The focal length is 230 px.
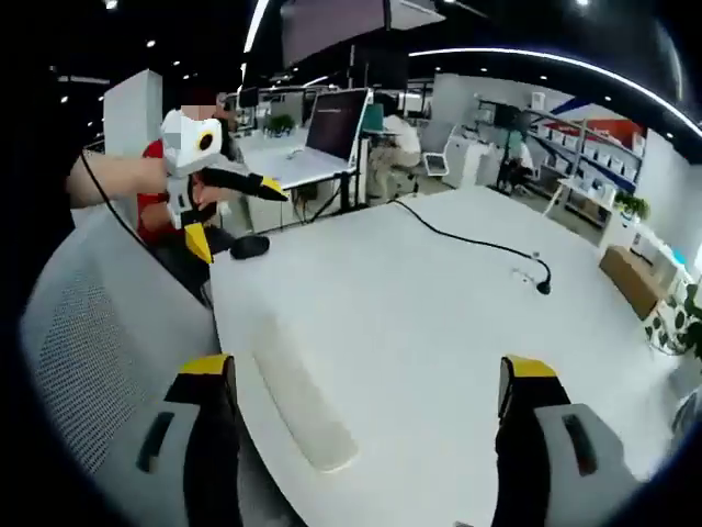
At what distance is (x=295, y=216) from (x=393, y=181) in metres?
1.10

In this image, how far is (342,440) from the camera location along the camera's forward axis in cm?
20.7

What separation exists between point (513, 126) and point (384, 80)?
260.8cm

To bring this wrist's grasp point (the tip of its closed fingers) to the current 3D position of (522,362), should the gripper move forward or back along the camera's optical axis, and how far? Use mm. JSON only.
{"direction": "back", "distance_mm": 47}

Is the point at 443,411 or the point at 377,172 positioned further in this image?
the point at 377,172

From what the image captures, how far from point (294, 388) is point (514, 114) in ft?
14.03

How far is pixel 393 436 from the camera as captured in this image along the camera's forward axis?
0.696ft

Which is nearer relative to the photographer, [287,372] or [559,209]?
[287,372]

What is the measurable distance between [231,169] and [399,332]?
0.34 m

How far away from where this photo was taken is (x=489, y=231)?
632 millimetres

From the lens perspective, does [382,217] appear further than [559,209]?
No

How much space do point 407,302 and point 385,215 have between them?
1.145ft

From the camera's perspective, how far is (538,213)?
80.8cm

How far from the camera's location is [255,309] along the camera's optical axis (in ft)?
1.23

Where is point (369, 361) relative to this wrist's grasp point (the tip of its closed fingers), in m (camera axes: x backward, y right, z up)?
(-0.175, -0.002, -0.091)

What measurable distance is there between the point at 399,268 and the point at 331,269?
14.0cm

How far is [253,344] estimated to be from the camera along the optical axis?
1.033ft

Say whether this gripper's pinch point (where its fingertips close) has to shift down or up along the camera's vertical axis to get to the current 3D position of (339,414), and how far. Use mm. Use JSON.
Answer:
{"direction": "down", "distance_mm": 138}

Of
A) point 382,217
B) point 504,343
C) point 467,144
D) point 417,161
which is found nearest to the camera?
point 504,343

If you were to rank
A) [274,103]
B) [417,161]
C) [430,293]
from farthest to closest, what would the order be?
[274,103], [417,161], [430,293]

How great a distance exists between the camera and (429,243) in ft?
1.84

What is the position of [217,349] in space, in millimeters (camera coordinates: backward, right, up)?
(-314, -245, -156)

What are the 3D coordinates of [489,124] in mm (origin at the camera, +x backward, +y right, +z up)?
(-3359, 2389, 2492)

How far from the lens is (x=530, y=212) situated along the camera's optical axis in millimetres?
805

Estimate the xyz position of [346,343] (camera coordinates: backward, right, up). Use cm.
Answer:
(-32.8, -2.5, -12.8)

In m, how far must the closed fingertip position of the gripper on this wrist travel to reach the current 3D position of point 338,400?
0.18

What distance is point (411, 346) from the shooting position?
1.063 ft
